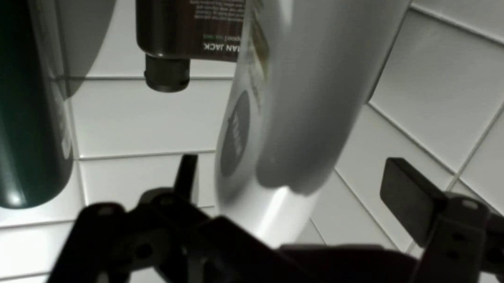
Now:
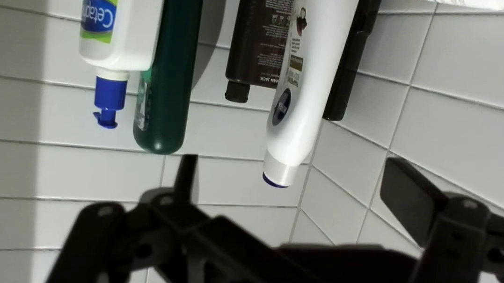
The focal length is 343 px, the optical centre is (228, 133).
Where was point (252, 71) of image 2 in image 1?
[184, 35]
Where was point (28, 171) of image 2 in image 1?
out of view
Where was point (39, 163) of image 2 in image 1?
out of view
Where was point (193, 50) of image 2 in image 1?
[25, 6]
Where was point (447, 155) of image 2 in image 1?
out of view
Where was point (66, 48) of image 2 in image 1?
out of view
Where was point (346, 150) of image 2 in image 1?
[374, 145]
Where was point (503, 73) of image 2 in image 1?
out of view
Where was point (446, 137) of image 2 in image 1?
out of view
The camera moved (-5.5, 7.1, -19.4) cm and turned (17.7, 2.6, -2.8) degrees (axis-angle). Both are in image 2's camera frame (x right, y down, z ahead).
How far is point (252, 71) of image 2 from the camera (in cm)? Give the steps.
In image 1: (184, 35)
Lens distortion: small
Corrected for the turn = (184, 35) rotated by (-17.7, -2.6, 2.8) degrees = (172, 141)
Disparity in x = 172 - 252 = -80 px
Pixels from centre = 172 - 228 = -56 px
Depth = (focal length · move right - pixels from centre · move ahead) / disparity = (343 · (-5.5) - (-56) · (-19.4)) / (-80) = (-1886.5 - 1086.4) / (-80) = -2972.9 / (-80) = 37.2 cm
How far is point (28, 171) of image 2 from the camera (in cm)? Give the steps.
In image 1: out of view, so can't triangulate
Estimated depth ≈ 40.8 cm
